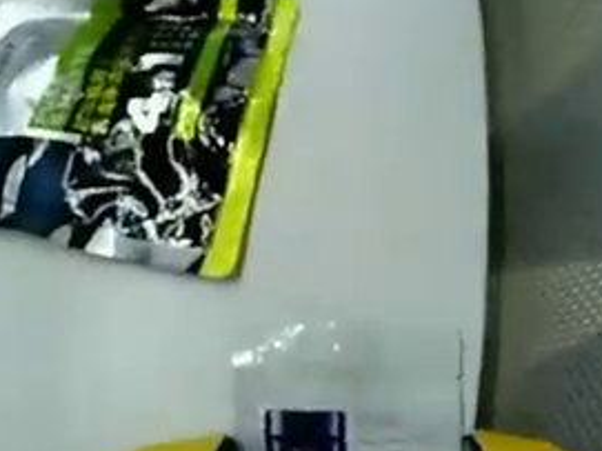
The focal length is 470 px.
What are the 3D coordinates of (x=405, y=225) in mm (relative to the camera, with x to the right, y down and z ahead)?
(33, 0, 145)

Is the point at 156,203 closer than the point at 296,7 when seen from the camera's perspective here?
Yes

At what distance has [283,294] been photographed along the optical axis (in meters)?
0.14

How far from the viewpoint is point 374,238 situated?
5.66 inches

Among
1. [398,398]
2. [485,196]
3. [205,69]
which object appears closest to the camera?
[398,398]

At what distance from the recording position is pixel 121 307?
14.0 cm

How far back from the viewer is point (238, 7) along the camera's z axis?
180 mm

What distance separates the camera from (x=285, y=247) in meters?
0.14

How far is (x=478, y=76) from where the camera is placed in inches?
6.49

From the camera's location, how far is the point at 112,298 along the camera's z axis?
0.464 ft

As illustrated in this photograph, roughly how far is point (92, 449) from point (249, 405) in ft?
0.18

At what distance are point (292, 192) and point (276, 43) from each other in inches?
2.51

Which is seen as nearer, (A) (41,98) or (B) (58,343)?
(B) (58,343)

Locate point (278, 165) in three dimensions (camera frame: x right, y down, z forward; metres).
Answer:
(-0.007, -0.020, 0.155)

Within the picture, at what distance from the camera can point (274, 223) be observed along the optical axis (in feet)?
0.48

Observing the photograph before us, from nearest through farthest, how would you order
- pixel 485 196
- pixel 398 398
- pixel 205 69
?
1. pixel 398 398
2. pixel 485 196
3. pixel 205 69

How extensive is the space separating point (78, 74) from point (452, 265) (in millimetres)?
161

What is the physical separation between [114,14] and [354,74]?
11.2cm

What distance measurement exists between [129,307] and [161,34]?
0.11m

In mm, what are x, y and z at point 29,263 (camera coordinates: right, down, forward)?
(-96, 13, 147)

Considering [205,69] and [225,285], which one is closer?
[225,285]

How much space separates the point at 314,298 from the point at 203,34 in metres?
0.11

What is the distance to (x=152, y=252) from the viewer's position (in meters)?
0.14
